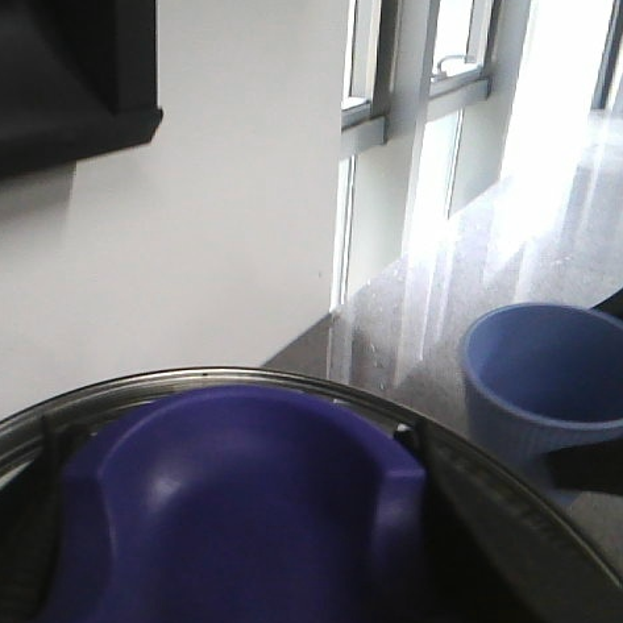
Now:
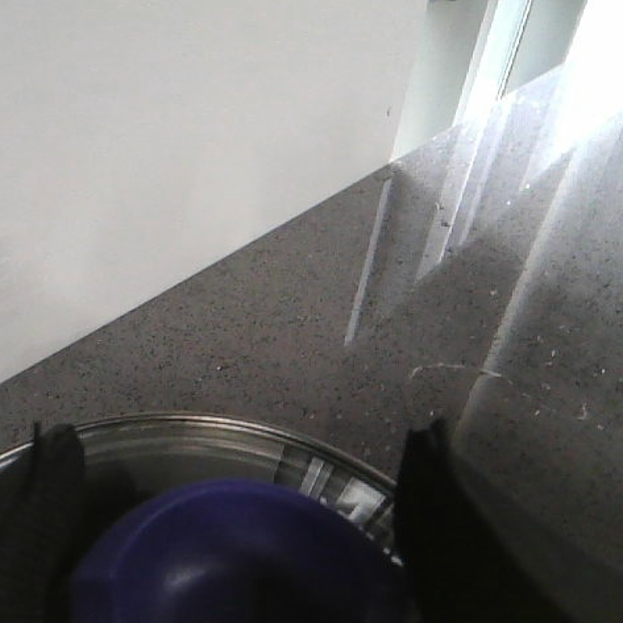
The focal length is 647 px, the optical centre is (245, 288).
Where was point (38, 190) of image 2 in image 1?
hidden
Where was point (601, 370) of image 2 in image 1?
hidden
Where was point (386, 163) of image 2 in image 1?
[328, 312]
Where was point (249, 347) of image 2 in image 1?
hidden
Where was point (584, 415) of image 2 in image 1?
hidden
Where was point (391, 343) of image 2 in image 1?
hidden
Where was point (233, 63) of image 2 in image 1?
[174, 278]
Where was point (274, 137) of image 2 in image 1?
[218, 321]
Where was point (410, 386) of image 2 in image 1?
hidden
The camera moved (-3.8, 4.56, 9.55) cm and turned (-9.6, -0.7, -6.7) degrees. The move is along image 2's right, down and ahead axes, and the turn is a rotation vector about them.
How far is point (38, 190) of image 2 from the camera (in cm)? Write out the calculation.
Match in image 1: hidden, so can't triangulate
Estimated depth ≈ 35.1 cm
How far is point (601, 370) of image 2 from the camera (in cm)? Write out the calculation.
Match in image 1: hidden, so can't triangulate
Estimated depth ≈ 47.3 cm
